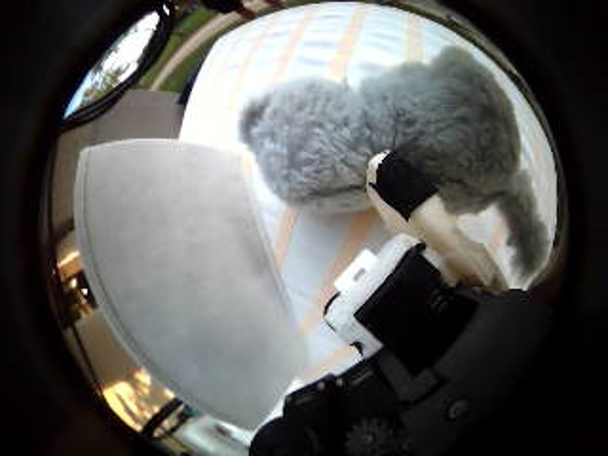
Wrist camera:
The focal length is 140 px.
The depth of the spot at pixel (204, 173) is 0.104 m.
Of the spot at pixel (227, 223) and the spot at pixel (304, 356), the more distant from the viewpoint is the spot at pixel (304, 356).
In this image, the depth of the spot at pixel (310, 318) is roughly 0.164 m.
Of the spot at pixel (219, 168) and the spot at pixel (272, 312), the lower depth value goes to the spot at pixel (219, 168).
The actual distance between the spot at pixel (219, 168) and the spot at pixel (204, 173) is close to 0.019 m.
